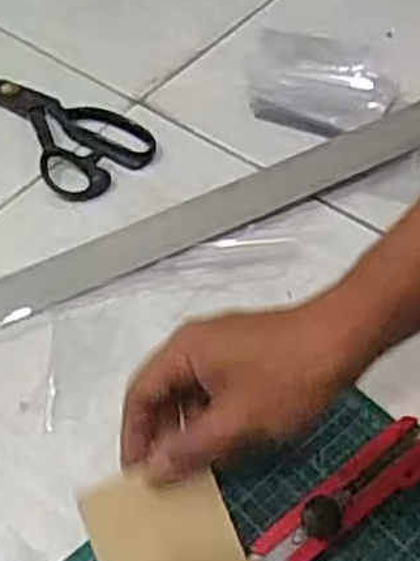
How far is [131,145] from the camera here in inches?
26.33

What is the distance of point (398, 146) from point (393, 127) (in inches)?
0.80

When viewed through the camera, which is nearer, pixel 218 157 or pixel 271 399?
pixel 271 399

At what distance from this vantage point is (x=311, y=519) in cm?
47.2

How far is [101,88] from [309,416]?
1.269 feet

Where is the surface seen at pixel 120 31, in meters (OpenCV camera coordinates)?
(-0.078, -0.217, 0.760)

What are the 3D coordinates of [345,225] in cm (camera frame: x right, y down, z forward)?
(9.7, -4.0, 62.5)

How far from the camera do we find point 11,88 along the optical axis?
698 millimetres

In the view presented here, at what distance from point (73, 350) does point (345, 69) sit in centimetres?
31.8

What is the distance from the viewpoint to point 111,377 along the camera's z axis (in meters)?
0.544

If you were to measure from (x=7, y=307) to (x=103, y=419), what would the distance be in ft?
0.342

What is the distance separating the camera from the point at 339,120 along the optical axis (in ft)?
2.225

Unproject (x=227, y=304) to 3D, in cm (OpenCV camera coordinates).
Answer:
(1.2, 1.6, 58.4)

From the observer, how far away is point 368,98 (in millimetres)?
682

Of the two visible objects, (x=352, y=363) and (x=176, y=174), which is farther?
(x=176, y=174)

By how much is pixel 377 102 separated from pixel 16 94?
11.30 inches

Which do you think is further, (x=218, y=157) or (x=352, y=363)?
(x=218, y=157)

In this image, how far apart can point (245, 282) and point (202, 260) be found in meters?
0.034

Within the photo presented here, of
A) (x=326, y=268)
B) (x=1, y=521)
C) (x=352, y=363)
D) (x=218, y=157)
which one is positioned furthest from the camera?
(x=218, y=157)

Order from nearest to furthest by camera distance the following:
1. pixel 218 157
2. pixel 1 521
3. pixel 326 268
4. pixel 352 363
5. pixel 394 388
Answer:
pixel 352 363
pixel 1 521
pixel 394 388
pixel 326 268
pixel 218 157

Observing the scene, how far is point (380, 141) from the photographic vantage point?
2.149 feet

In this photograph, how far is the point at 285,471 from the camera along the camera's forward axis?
49.6cm

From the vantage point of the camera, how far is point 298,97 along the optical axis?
68.3 centimetres
